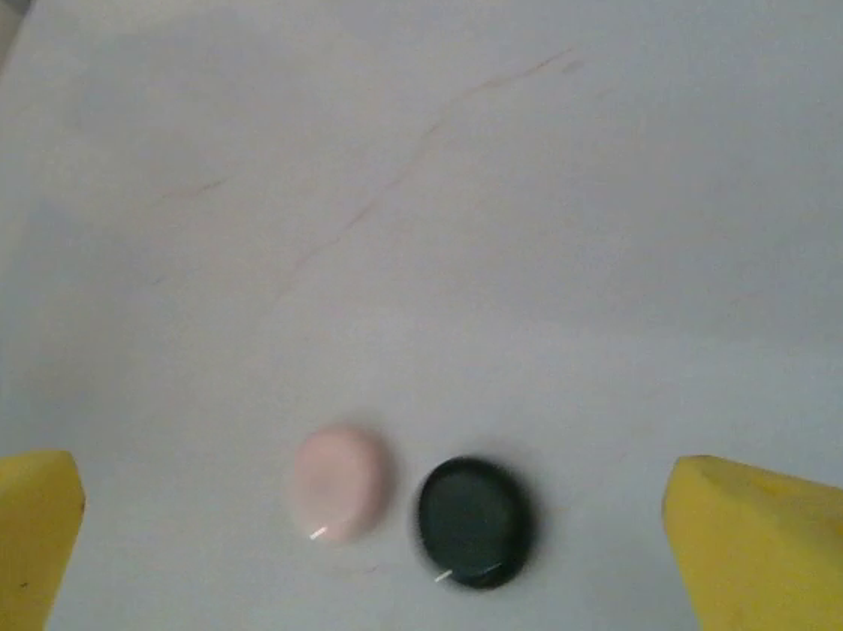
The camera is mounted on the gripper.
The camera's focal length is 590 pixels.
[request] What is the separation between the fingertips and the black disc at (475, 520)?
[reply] 150 mm
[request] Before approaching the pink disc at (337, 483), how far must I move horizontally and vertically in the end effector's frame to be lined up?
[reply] 15 mm to the left; 139 mm down
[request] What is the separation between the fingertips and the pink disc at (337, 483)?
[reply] 192 mm
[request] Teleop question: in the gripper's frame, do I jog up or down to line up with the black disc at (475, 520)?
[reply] down
